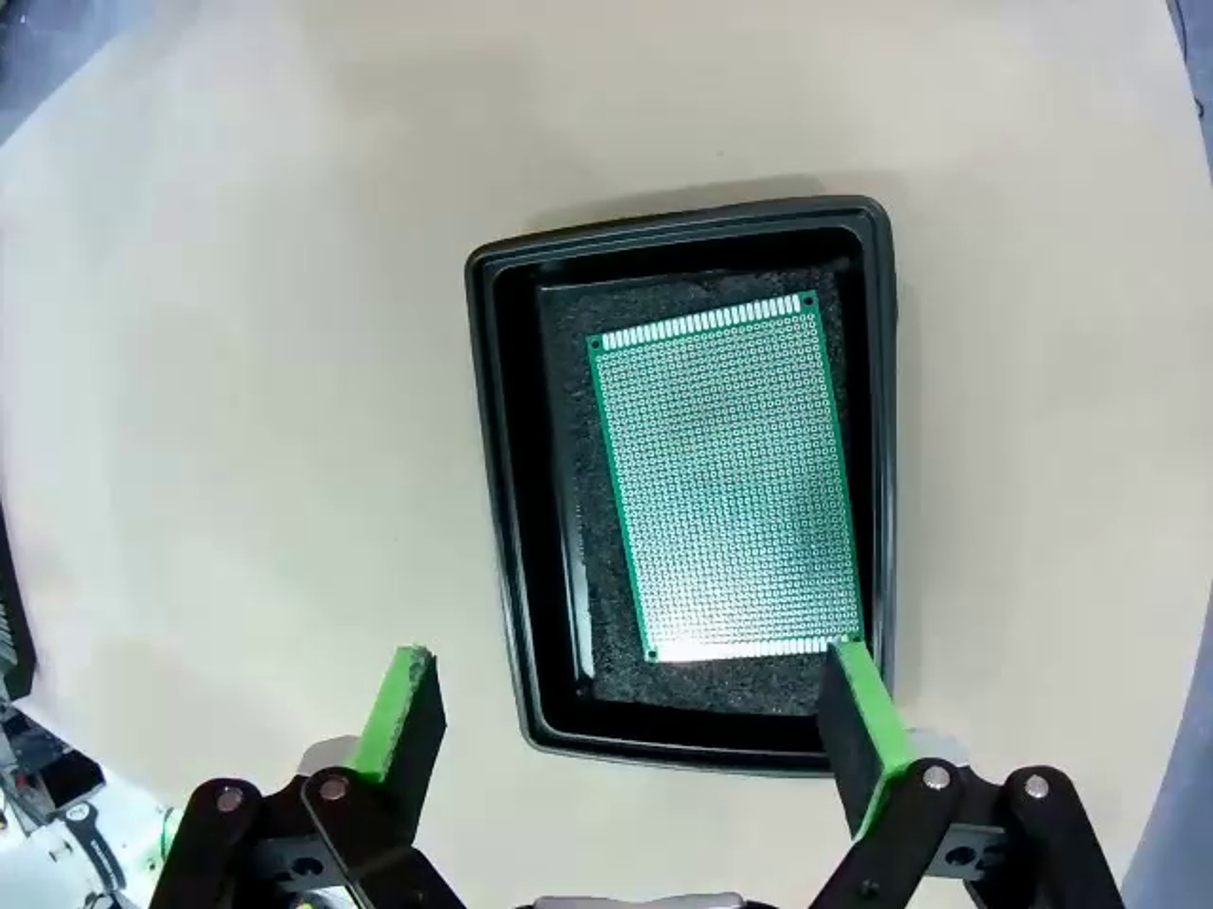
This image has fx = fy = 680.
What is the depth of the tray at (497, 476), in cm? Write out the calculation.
Real size ~ 13.3 cm
Opposite edges: (494, 508), (895, 481)
Size in pixels = sqrt((895 - 494)**2 + (508 - 481)**2) = 402 px
Distance = focal length * real size / size in pixels = 680 * 13.3 / 402 = 22.5 cm
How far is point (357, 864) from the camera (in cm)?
7.6
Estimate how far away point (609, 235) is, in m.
0.206
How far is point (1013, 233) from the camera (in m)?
0.189
